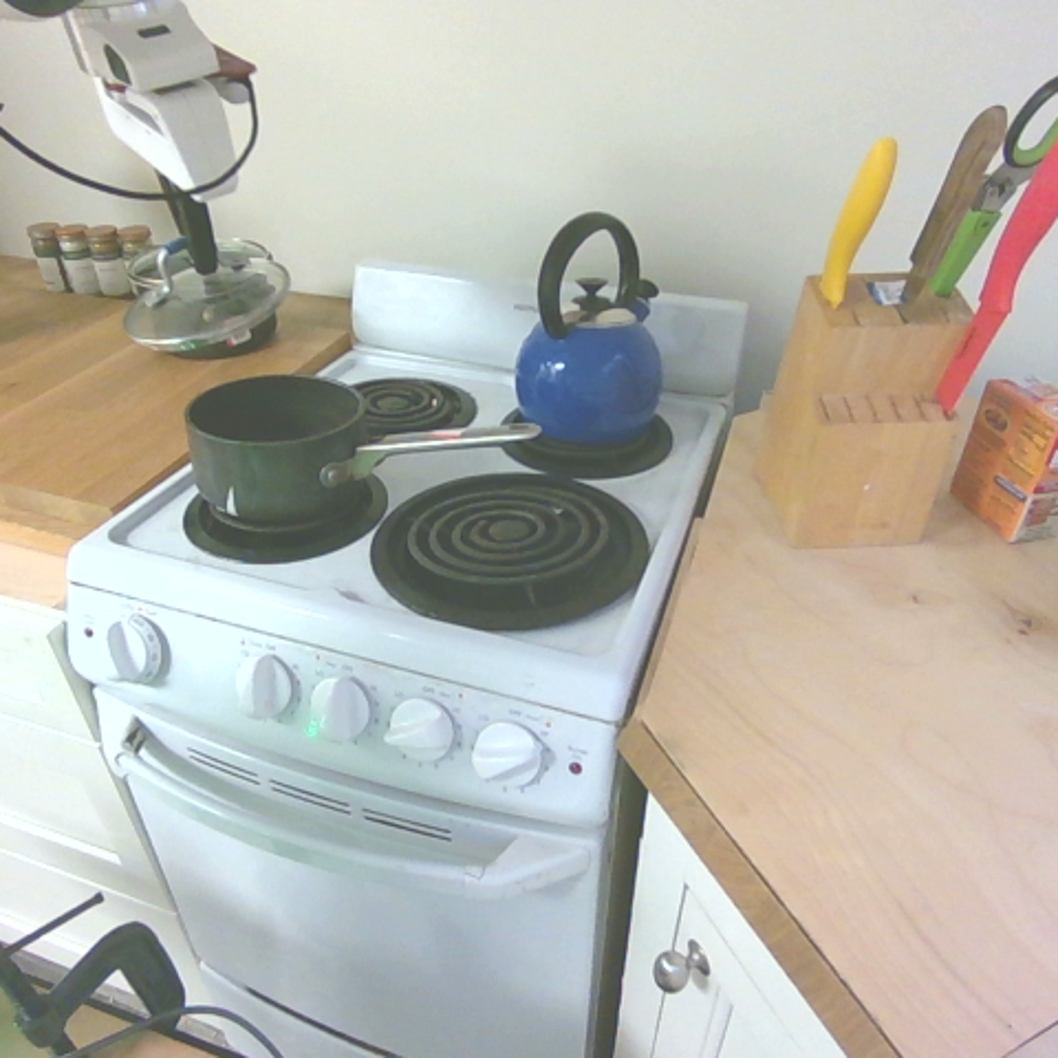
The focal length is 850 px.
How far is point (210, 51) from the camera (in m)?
0.603
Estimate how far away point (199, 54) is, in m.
0.598
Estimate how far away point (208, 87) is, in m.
0.611
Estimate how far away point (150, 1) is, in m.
0.601
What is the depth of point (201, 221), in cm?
73.3
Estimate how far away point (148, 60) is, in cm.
58.2
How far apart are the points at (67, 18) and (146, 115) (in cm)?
7.6
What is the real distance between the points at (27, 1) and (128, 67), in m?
0.070
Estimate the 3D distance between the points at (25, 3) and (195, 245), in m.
0.236
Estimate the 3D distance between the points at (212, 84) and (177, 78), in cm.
2.5
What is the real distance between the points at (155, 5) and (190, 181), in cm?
11.8
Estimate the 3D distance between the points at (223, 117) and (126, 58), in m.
0.070
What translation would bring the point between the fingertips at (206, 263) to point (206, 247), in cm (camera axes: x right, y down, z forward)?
0.6, -0.8, -1.8
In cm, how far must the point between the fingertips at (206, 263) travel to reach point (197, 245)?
2.6
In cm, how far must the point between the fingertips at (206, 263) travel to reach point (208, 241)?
2.6
